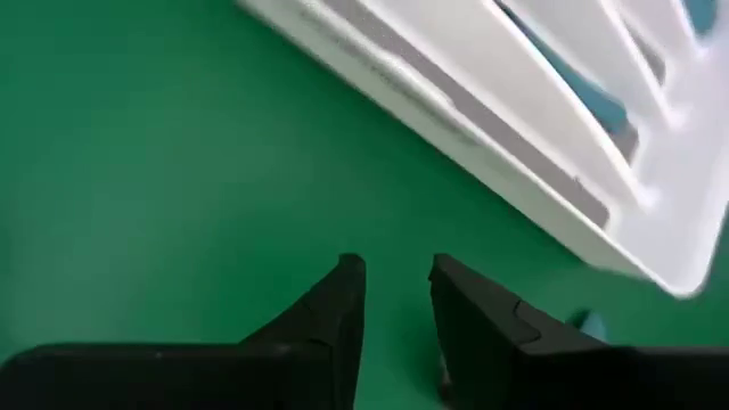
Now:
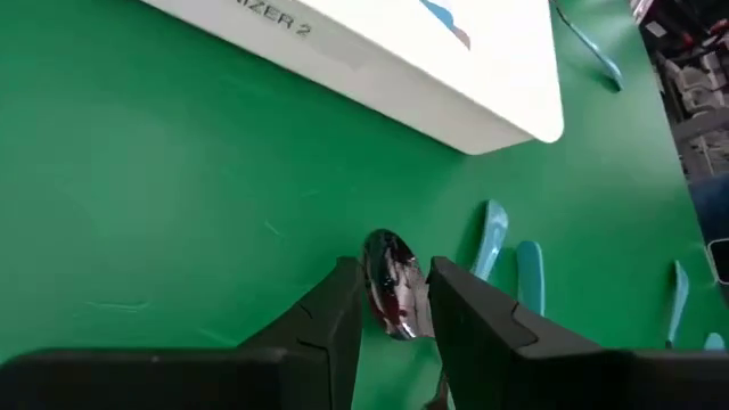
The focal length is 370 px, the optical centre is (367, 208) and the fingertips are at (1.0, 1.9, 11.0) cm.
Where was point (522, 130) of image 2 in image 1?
[638, 268]
